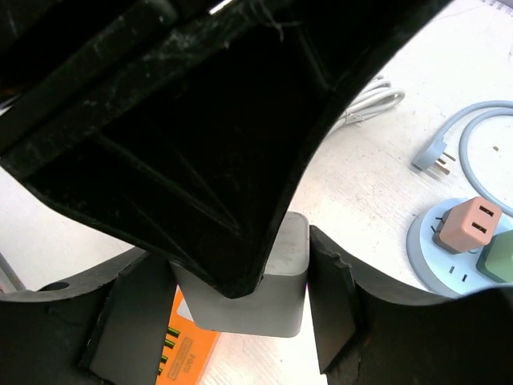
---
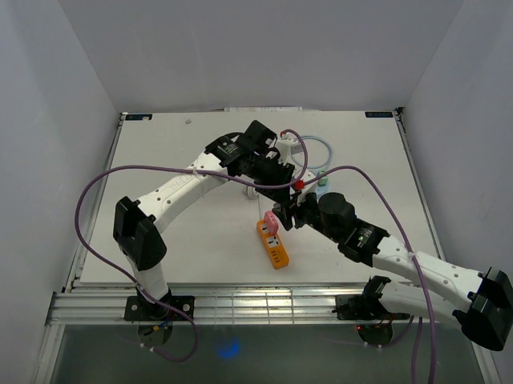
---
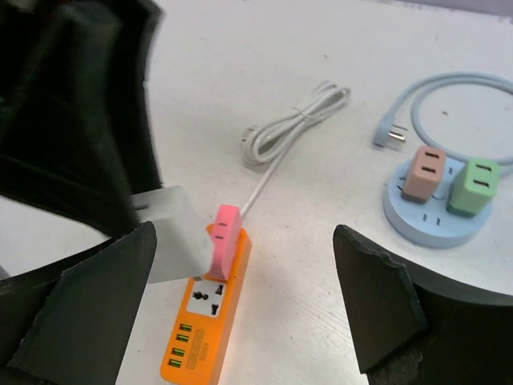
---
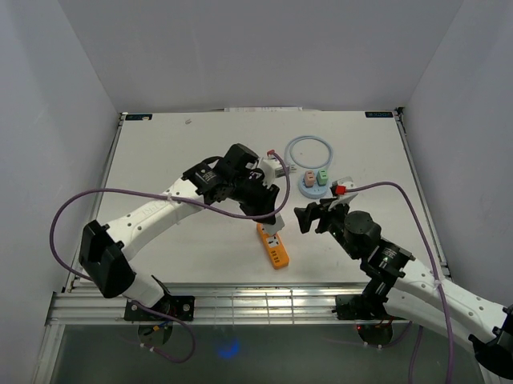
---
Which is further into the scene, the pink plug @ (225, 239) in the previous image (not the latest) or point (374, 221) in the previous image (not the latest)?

Point (374, 221) in the previous image (not the latest) sits farther back.

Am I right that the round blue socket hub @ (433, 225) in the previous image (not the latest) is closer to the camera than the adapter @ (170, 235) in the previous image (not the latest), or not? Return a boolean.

false

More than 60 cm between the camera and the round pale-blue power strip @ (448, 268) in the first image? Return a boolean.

false

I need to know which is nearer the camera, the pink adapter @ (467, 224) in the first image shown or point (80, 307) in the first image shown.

point (80, 307) in the first image shown

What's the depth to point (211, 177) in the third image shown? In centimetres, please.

I'd say 42.8 cm.

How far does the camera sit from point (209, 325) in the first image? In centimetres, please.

About 15.0 cm from the camera.

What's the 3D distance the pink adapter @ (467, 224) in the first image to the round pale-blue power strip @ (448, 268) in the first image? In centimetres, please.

approx 5.4 cm

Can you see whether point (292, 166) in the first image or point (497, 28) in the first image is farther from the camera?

Point (497, 28) in the first image.

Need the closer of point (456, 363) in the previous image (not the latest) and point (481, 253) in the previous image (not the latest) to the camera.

Should be point (456, 363) in the previous image (not the latest).

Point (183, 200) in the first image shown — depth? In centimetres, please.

Somewhere near 8.2 cm.

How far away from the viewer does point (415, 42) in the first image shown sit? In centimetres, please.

44.0 cm.

